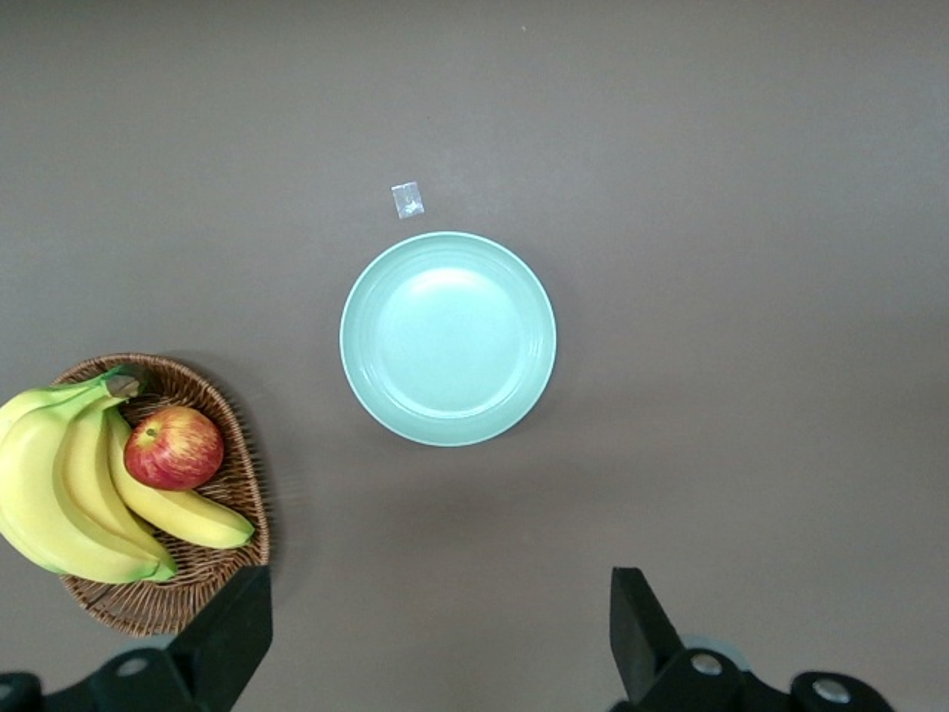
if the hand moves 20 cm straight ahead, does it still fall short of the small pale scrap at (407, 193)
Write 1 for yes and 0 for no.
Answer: 1
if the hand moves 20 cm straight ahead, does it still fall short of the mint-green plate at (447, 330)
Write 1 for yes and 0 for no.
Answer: 1
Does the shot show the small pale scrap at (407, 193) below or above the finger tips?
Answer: Above
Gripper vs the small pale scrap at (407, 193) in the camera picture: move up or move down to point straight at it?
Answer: Up
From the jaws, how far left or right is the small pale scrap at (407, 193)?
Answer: Left 5.8 cm
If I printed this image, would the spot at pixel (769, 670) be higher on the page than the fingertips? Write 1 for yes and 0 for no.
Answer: 0
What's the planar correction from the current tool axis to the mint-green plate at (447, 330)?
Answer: Left 2.1 cm, up 5.9 cm
